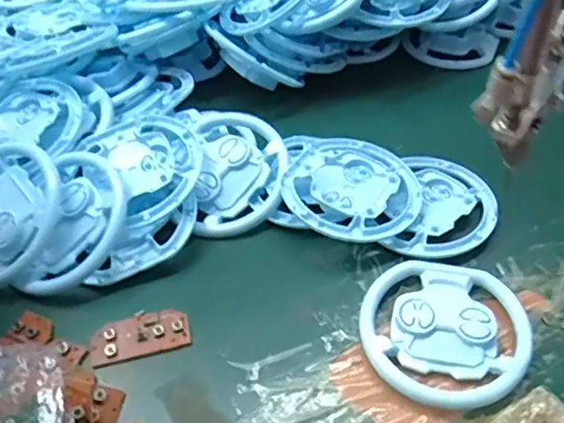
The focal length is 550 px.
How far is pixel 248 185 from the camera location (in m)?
0.426

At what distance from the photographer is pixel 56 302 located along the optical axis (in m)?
0.386

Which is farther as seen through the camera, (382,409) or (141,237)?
(141,237)

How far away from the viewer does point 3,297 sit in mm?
386

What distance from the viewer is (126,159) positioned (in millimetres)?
427

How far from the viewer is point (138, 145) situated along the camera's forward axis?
17.07 inches

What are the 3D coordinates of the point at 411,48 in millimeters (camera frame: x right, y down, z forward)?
(138, -172, 576)

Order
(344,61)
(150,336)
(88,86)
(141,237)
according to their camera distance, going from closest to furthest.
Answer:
1. (150,336)
2. (141,237)
3. (88,86)
4. (344,61)

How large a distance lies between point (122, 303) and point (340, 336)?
0.505 feet

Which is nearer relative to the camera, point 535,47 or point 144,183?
point 535,47

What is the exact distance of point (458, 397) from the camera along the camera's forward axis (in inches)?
11.96

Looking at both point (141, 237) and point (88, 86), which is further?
point (88, 86)

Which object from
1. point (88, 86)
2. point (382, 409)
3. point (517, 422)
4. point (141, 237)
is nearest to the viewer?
point (517, 422)

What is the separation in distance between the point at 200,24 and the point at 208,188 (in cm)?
17.1

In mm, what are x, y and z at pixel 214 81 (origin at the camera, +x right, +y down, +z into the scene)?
(-66, -129, 551)

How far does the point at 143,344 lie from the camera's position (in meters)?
0.346

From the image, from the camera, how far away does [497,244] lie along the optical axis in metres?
0.392

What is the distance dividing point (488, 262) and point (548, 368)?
0.086 meters

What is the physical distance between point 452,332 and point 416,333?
23 mm

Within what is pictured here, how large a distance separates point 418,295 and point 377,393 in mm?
70

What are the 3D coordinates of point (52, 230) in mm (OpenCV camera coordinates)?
(-154, 13, 378)

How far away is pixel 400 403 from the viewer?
12.44 inches

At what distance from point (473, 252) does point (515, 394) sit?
10.7cm
